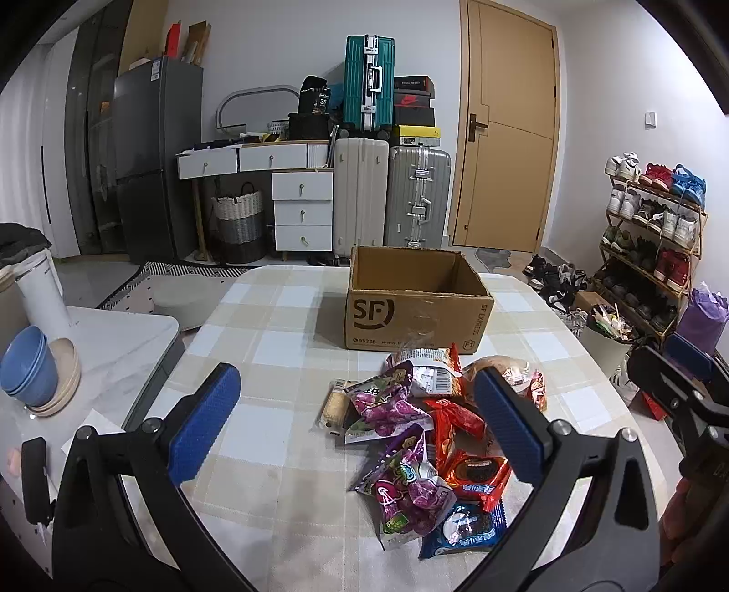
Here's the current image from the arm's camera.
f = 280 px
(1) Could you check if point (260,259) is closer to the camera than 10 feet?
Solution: yes
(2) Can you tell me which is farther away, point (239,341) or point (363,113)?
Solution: point (363,113)
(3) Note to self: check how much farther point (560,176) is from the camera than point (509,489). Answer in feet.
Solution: 6.7 feet
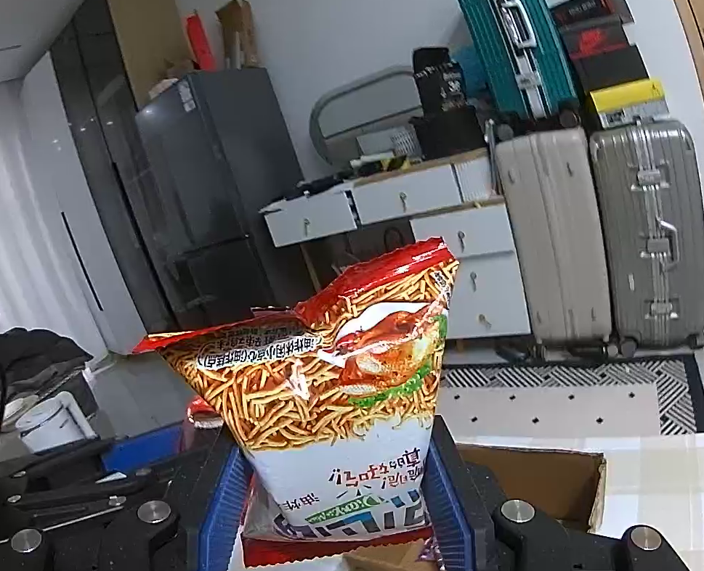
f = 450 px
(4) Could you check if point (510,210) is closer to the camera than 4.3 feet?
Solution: no
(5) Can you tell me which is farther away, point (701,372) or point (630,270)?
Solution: point (630,270)
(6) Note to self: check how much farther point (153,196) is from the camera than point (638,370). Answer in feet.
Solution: 3.7 feet
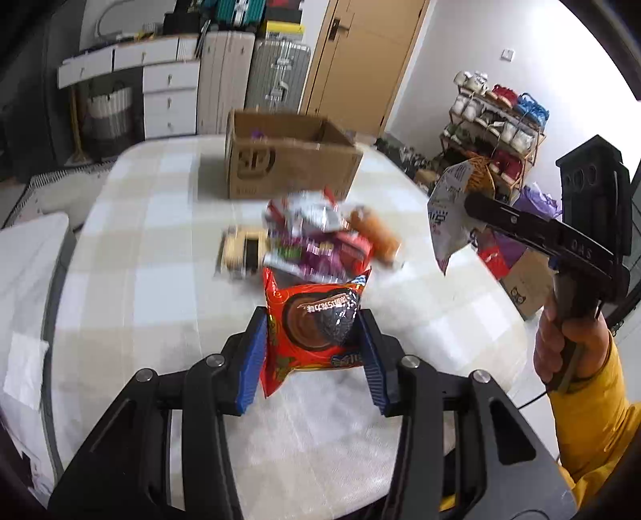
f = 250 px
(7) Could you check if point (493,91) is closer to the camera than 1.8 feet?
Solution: no
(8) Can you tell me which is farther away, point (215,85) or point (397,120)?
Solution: point (397,120)
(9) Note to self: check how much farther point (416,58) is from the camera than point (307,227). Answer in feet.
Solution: 5.9 feet
